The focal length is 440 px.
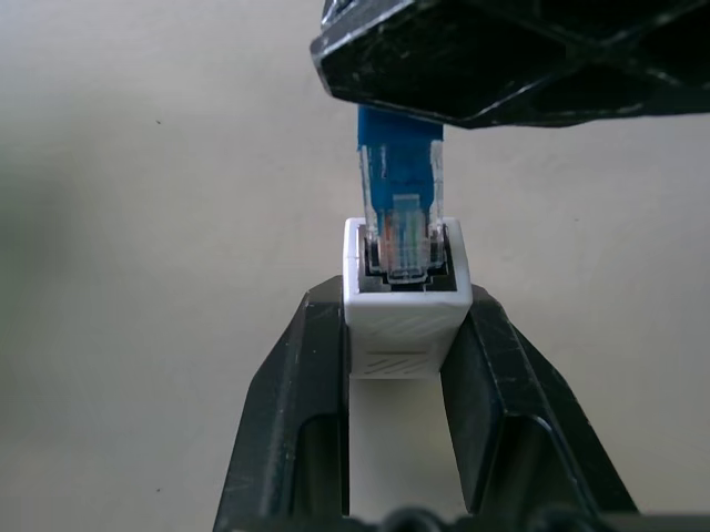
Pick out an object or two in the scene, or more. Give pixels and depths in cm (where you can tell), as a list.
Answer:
- blue cable [402, 211]
- white coupler [402, 316]: 7.4 cm

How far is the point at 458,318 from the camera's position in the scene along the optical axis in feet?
0.245

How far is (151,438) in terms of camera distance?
9.4 cm

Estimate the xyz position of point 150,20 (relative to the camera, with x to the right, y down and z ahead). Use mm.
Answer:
(-70, -84, 146)

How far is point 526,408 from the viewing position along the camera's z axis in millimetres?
61

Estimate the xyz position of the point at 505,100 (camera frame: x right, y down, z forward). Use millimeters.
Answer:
(20, -22, 57)

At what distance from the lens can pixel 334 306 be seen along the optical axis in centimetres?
7.7

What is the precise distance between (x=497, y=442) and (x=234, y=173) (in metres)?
0.098

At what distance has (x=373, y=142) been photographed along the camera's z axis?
6.6 cm

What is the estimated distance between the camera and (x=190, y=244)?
0.114m

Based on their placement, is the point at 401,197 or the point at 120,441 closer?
the point at 401,197

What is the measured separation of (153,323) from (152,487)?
0.036 metres

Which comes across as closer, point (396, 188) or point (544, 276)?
point (396, 188)

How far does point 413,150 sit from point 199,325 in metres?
0.069

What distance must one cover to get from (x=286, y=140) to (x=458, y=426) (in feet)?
0.307

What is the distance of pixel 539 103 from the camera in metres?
0.057

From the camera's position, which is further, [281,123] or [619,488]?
[281,123]

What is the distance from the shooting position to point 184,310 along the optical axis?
107 mm
